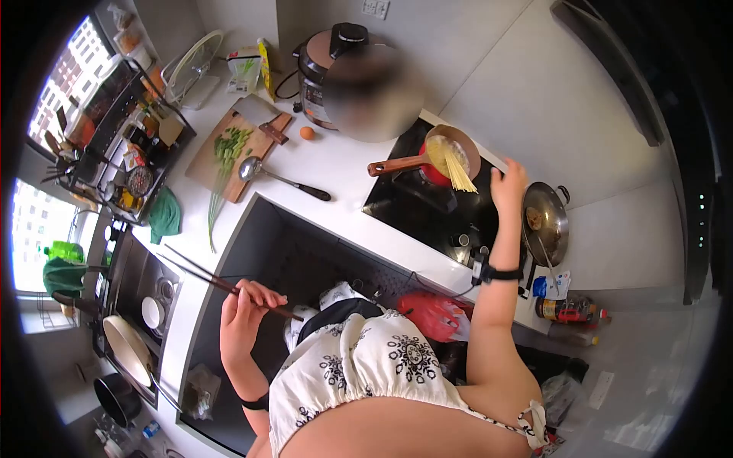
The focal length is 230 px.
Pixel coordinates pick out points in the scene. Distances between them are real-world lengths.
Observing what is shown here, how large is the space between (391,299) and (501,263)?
3.911ft

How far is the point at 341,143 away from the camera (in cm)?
71.1

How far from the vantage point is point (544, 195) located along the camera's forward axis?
724mm

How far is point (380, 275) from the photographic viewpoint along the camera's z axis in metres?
1.51

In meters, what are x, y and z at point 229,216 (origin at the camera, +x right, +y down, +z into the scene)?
(-0.425, -0.061, 0.615)

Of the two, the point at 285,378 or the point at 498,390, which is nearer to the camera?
the point at 498,390

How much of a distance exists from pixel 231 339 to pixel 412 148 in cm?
74.1

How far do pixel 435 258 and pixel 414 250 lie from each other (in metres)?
0.07

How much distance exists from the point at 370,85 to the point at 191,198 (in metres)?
0.67

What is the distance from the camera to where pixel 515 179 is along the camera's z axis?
1.297 feet

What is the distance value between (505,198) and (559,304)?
670mm

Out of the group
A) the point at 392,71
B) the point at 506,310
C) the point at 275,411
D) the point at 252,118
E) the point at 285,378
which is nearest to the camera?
the point at 275,411

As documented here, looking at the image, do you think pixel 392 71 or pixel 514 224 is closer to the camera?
pixel 514 224

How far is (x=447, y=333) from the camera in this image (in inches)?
42.36

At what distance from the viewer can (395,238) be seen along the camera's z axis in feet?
2.34

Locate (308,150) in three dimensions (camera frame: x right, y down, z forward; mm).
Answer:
(-200, -279, 706)

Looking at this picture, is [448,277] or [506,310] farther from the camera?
[448,277]

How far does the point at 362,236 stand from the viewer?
698mm

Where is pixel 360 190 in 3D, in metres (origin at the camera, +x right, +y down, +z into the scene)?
(-0.032, -0.141, 0.707)

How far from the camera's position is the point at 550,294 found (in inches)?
28.13

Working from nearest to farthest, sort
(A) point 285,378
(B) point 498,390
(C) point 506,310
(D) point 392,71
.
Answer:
(B) point 498,390, (A) point 285,378, (C) point 506,310, (D) point 392,71

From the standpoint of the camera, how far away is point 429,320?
1222mm

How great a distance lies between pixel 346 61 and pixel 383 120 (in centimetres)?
27.4
